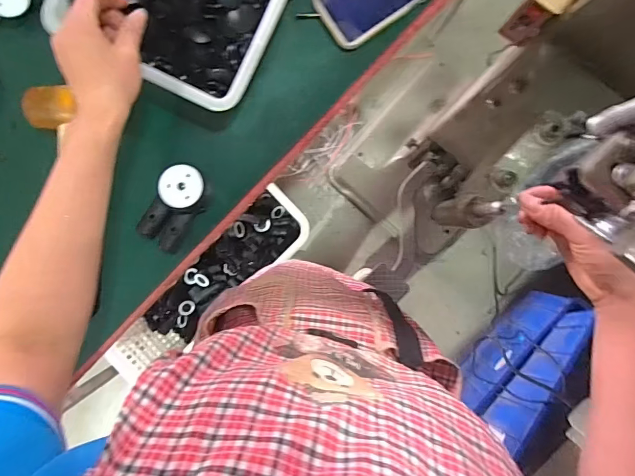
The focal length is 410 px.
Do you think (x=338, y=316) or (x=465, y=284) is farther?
(x=465, y=284)

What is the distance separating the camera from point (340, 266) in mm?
1440

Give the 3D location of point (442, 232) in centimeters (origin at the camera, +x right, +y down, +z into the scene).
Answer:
(39.5, -1.8, 131.7)

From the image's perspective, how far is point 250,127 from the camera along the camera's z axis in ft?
1.64

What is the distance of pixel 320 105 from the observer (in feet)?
1.64

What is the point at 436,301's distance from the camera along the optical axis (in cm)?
139.1

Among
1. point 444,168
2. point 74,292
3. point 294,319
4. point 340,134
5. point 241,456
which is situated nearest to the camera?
point 241,456

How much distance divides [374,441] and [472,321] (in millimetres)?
1295

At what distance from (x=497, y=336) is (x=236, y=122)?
3.713 ft

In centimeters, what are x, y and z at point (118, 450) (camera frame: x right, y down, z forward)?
(-10.1, 10.8, 20.0)

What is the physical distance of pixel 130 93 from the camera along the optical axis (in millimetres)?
381

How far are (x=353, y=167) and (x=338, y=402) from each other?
1104mm

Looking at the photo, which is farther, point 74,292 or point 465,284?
point 465,284

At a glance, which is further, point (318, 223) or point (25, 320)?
point (318, 223)

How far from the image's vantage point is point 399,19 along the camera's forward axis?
48.7 cm

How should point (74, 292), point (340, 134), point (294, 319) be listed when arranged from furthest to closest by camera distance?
point (340, 134) > point (294, 319) > point (74, 292)

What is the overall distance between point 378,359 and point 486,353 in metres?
1.09

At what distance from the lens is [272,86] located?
494 mm

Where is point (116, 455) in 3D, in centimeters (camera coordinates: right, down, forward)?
(-10.1, 10.9, 19.7)

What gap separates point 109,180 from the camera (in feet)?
1.27

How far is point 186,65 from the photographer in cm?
45.5

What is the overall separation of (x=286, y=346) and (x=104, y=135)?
10.09 inches

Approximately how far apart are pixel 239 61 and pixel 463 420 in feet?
1.30
